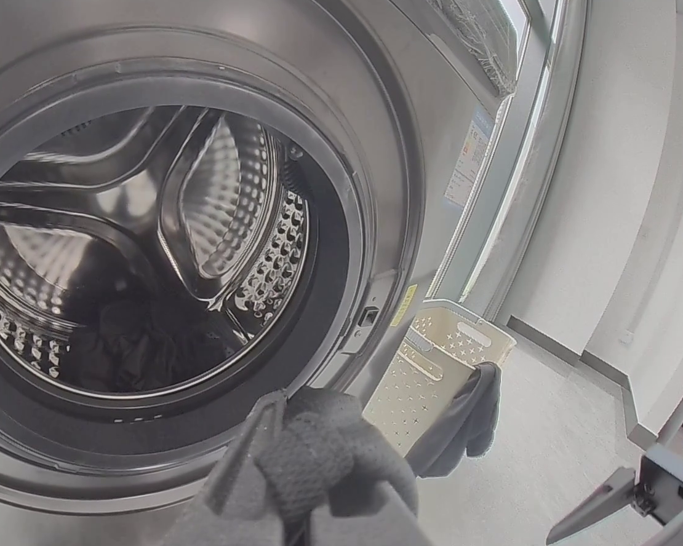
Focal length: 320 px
does pixel 247,356 sit further than 820 millimeters away from the lens
Answer:
Nope.
Find the depth of pixel 527,296. [millimetres]
Answer:
2109 millimeters.
Would you say pixel 515,230 is behind pixel 226,104, depth-wise, from the camera's view?
Answer:
Yep.
Where along the depth axis is pixel 552,174, counting from the camera? [millimetres]
Answer:
1881 millimeters.
At what distance from the camera does pixel 151,507 appear? [millimetres]
Answer:
251 millimeters.
Determine the distance from pixel 527,296 to pixel 151,507. [millimetres]
Answer:
2364 millimeters.
what depth is pixel 165,388 at
[millimetres]
Answer:
309 millimeters.
